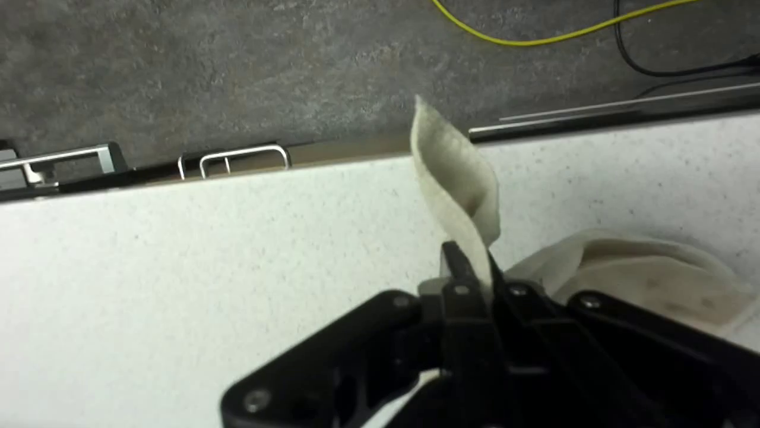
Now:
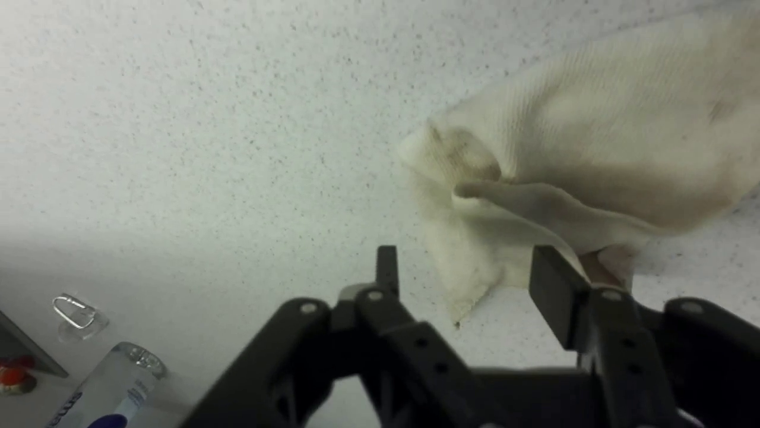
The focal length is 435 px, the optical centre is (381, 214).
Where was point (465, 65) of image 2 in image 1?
hidden
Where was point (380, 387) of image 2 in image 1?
on the gripper
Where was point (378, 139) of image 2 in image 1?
hidden
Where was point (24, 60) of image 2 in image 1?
[131, 295]
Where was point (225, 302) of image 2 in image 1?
out of view
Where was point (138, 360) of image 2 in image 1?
out of view
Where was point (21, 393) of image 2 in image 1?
out of view
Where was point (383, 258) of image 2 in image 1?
on the gripper
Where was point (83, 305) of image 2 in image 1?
out of view
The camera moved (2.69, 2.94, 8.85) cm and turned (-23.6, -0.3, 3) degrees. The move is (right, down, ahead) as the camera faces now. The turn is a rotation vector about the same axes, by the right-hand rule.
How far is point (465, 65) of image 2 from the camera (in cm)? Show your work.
Same point in image 1: hidden, so can't triangulate
Depth: about 21.7 cm
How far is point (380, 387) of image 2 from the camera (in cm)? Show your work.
Same point in image 1: it moves with the camera, so can't triangulate
Depth: about 11.1 cm
